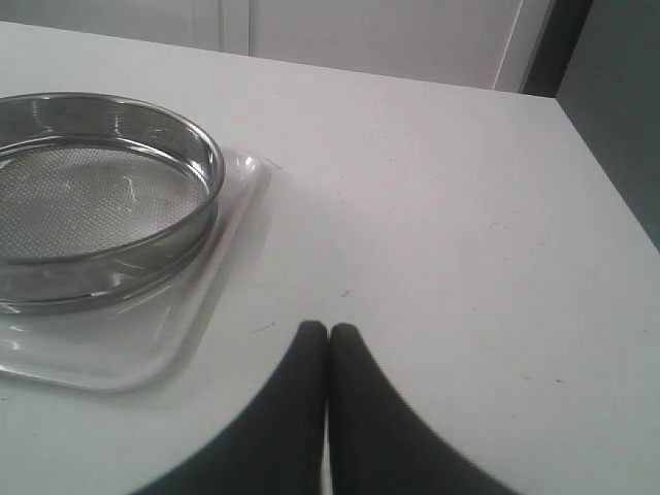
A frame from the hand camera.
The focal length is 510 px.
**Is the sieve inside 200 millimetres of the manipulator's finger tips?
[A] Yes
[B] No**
B

